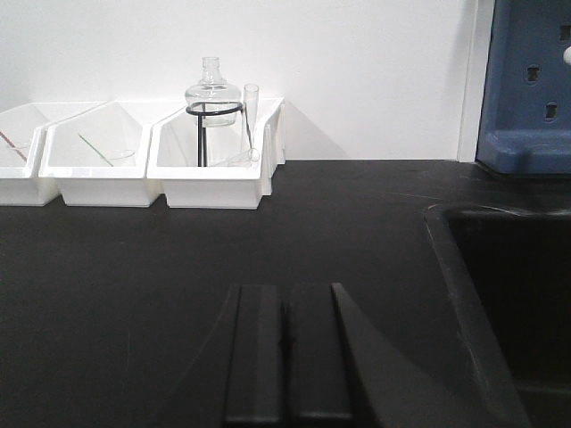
the black sink seen at (x=500, y=295) distance from viewpoint (centimeters):
59.6
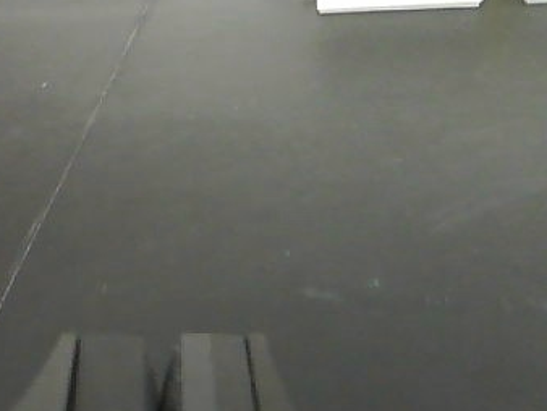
the point at (x=62, y=5) distance from viewpoint (centimeters):
72.3
